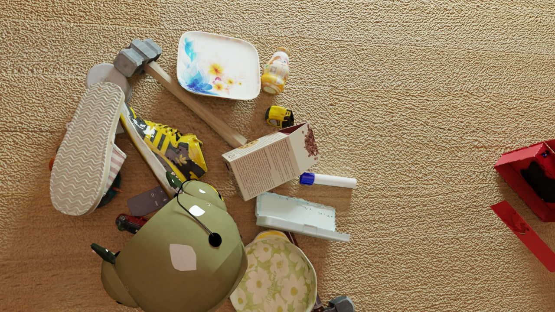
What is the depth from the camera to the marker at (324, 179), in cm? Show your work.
Opposite edges: (299, 177), (356, 183)
Actual size across the line of sight: about 13.5 cm
Size in the image = sqrt((356 - 299)^2 + (183 - 177)^2) = 57 px
Focal length: about 400 px
Depth = focal length * actual size / size in the image = 400 * 13.5 / 57 = 94.7 cm
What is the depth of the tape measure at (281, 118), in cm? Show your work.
Opposite edges: (265, 116), (293, 116)
Actual size across the line of sight: about 6.6 cm
Size in the image = 293 - 265 = 28 px
Depth = focal length * actual size / size in the image = 400 * 6.6 / 28 = 94.3 cm
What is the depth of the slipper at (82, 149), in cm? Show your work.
Opposite edges: (118, 85), (64, 214)
Actual size across the line of sight: about 26.6 cm
Size in the image = sqrt((118 - 64)^2 + (214 - 85)^2) = 140 px
Depth = focal length * actual size / size in the image = 400 * 26.6 / 140 = 76.0 cm
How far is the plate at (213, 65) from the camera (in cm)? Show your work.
Opposite edges: (176, 65), (259, 65)
Actual size across the line of sight: about 18.8 cm
Size in the image = 259 - 176 = 83 px
Depth = focal length * actual size / size in the image = 400 * 18.8 / 83 = 90.6 cm
